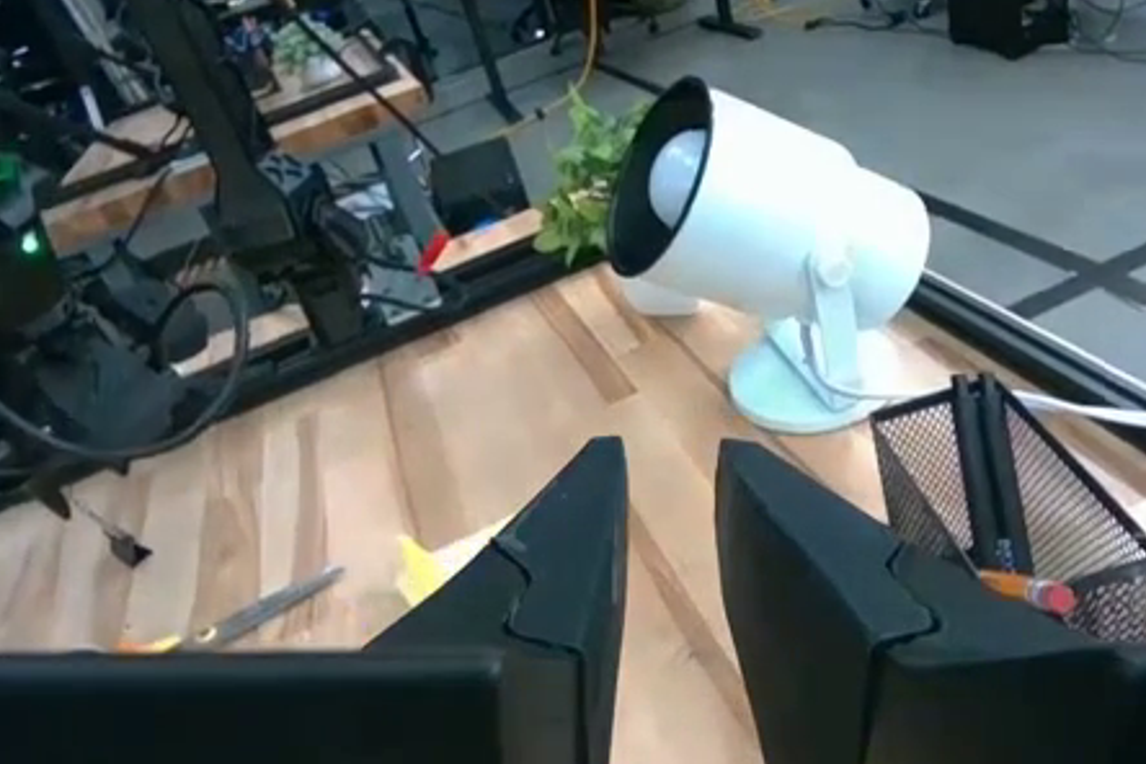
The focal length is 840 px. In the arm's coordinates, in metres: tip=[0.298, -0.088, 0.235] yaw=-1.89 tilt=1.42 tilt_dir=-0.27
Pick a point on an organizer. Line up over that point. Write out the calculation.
Organizer: at (997, 502)
Going straight down, the gripper lands: below the image
Offset right in the image ≈ 0.089 m
Offset up in the image ≈ 0.160 m
Image right, in the arm's axes = (cos(yaw), sin(yaw)) = (cos(-1.89), sin(-1.89)) = (-0.314, -0.949)
Image up, in the arm's axes = (-sin(yaw), cos(yaw)) = (0.949, -0.314)
Move = offset right · image right + offset up · image up = 0.089 · (-0.314, -0.949) + 0.160 · (0.949, -0.314) = (0.124, -0.135) m
Target = tip + move = (0.298, -0.088) + (0.124, -0.135) = (0.422, -0.223) m
Distance to move = √(0.124² + (-0.135)²) = 0.183 m
Lined up to begin with (within 0.02 m)? 0.183 ≥ 0.02, so no
